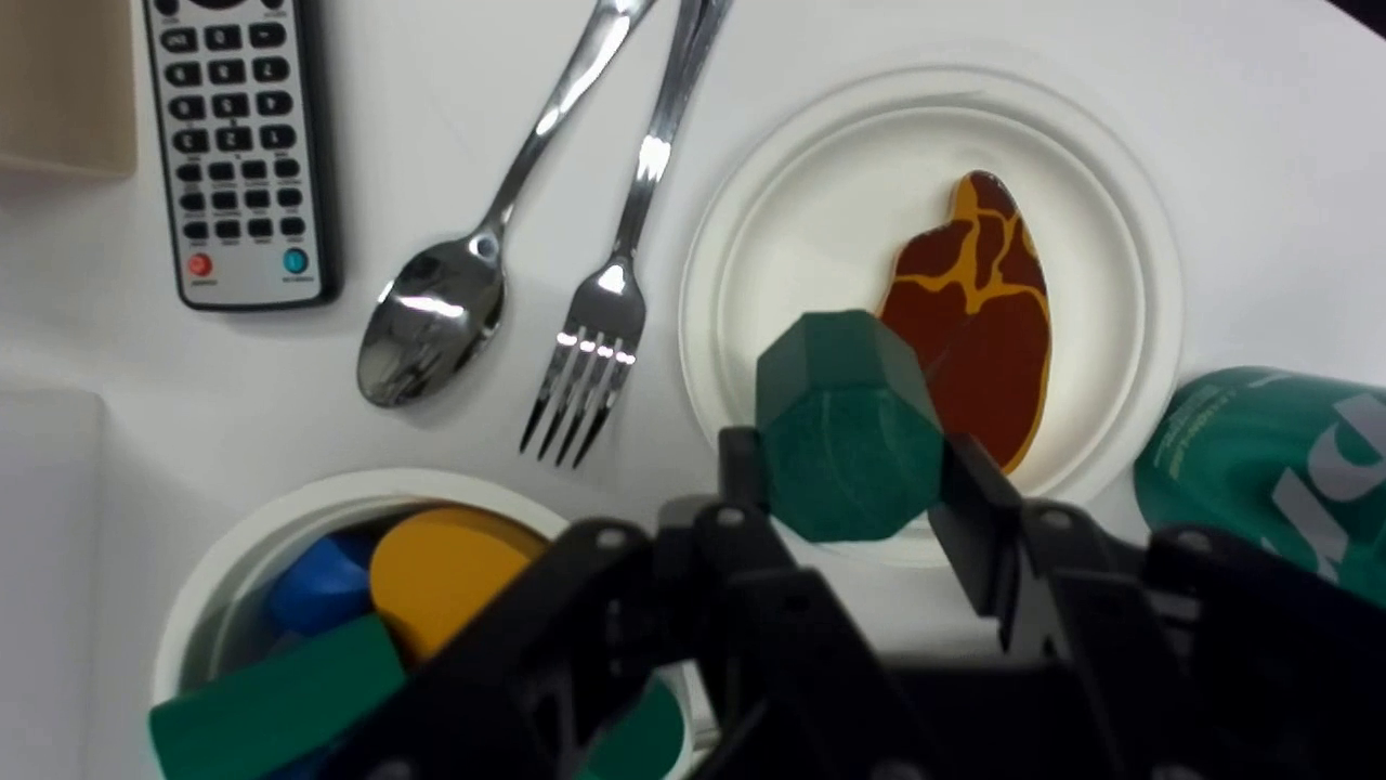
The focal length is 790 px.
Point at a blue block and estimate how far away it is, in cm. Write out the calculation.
Position in the image: (324, 585)
Edges: (273, 583), (369, 587)
Size in the image = sqrt((369 - 273)^2 + (587 - 583)^2) = 96 px
True size ≈ 2.8 cm
Distance = focal length * true size / size in the image = 790 * 2.8 / 96 = 23.0 cm
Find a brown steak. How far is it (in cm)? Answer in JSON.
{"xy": [975, 324], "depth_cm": 23.9}
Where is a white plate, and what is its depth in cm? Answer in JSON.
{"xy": [801, 218], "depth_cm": 24.8}
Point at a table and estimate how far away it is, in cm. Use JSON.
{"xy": [417, 141], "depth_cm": 25.7}
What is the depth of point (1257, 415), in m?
0.205
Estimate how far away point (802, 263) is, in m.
0.250
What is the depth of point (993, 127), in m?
0.235
